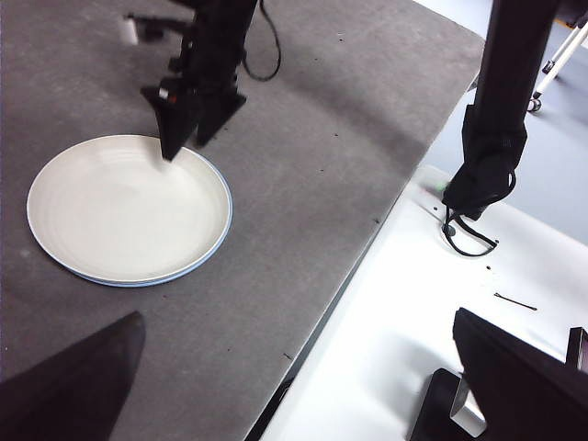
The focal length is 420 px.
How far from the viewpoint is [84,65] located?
2.004 feet

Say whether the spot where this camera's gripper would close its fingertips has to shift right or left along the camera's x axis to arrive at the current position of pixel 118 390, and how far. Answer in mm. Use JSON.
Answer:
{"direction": "left", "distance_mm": 47}

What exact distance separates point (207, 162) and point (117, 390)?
446 millimetres

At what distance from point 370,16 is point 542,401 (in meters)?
0.92

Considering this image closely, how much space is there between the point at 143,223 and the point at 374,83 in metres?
0.47

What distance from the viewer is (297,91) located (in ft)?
2.23

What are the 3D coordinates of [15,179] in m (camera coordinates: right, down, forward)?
(-0.328, -0.048, 0.481)

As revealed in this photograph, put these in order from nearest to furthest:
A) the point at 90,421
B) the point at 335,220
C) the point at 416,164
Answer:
1. the point at 90,421
2. the point at 335,220
3. the point at 416,164

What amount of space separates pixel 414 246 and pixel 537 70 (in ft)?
0.79

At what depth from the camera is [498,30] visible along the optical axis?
0.43 m

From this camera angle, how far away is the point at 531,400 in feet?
0.28

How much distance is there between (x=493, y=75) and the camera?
0.46m

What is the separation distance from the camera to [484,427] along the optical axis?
1.040 feet

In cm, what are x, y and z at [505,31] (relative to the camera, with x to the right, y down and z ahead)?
(21.1, -19.5, 43.1)

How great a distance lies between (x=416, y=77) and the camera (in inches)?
30.43

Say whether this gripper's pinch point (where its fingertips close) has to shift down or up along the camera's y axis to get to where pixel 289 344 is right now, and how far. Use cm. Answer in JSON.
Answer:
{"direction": "down", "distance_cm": 9.9}

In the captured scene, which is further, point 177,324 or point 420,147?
point 420,147

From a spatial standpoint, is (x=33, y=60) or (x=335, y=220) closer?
(x=335, y=220)

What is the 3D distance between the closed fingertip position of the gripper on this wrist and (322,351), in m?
0.33

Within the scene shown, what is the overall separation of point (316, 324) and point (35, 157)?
1.277ft

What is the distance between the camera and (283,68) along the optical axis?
27.83 inches

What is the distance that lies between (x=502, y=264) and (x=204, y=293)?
38.3 cm

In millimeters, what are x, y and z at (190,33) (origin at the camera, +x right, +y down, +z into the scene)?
(-123, -210, 468)

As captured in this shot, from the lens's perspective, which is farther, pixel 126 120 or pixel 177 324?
pixel 126 120

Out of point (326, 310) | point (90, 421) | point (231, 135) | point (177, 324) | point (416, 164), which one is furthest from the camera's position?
point (416, 164)

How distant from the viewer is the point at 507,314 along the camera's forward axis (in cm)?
50.9

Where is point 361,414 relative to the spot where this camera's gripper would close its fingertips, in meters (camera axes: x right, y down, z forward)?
(0.058, 0.159, 0.284)
